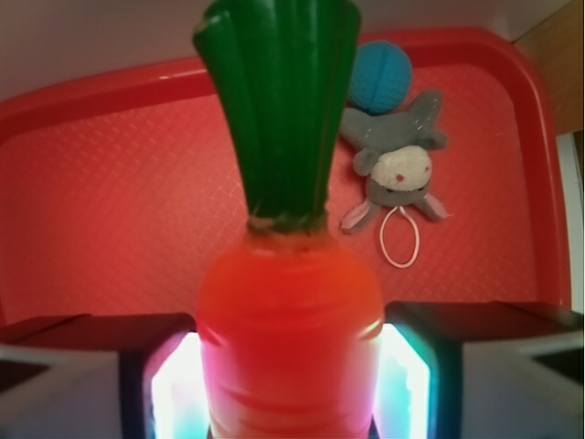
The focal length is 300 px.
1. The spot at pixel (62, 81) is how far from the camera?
17 centimetres.
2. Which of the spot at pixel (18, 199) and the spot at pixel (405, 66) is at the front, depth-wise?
The spot at pixel (405, 66).
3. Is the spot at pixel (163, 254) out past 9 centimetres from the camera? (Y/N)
Y.
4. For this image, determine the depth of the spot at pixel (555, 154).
19 centimetres.
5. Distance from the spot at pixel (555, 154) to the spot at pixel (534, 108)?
3 centimetres.
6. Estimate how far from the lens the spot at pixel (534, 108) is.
19 centimetres.
